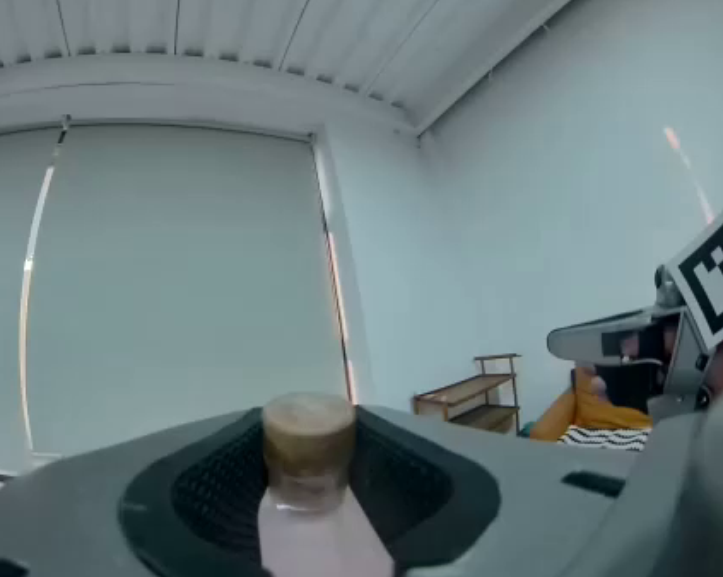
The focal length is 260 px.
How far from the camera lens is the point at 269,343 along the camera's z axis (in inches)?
52.00

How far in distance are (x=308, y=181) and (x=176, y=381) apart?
1.52 m

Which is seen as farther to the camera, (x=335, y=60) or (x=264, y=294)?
(x=335, y=60)

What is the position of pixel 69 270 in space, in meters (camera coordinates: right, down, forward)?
(-1.415, -0.082, 0.765)

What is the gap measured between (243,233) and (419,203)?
53.84 inches

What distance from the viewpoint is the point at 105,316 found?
849mm

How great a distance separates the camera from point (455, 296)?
6.529ft

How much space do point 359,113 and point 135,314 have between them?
2.09m

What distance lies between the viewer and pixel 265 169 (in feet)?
5.08

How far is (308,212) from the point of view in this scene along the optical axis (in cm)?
166.4

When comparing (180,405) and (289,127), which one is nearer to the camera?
(180,405)

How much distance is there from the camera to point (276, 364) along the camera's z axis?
4.327 feet

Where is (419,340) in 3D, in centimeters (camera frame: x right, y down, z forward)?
(37.4, 33.0, 166.5)

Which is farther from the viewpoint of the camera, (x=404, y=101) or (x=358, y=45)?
(x=404, y=101)

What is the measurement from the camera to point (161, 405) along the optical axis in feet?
3.04

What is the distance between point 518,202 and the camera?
174.5 centimetres

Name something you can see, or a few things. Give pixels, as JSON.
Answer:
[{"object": "small pale pink bottle", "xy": [329, 574]}]

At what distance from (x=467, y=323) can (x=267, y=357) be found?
1500 mm
